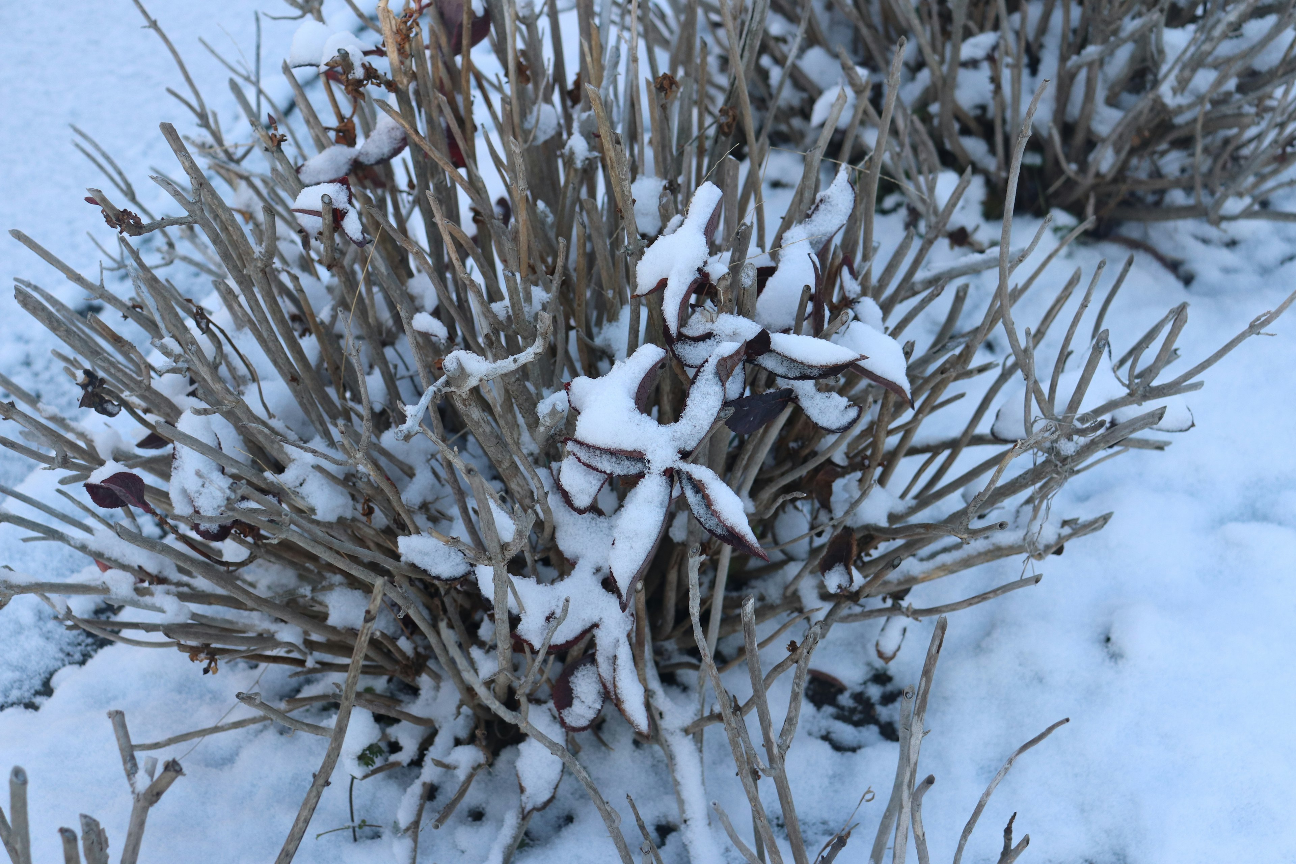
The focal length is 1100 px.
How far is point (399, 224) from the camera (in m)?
0.597
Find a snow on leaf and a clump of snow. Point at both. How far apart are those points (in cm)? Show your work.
Snow on leaf: pixel (653, 454), depth ≈ 40.4 cm
Clump of snow: pixel (802, 254), depth ≈ 45.3 cm
Gap in the image plane ≈ 10.2 cm
Depth gap = 45.3 - 40.4 = 4.9 cm
Total distance = √(gap in the image plane² + depth gap²) = √(10.2² + 4.9²) = 11.3 cm
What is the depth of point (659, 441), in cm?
40.5
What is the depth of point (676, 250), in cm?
41.1
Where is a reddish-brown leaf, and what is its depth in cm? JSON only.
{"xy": [578, 695], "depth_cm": 48.8}
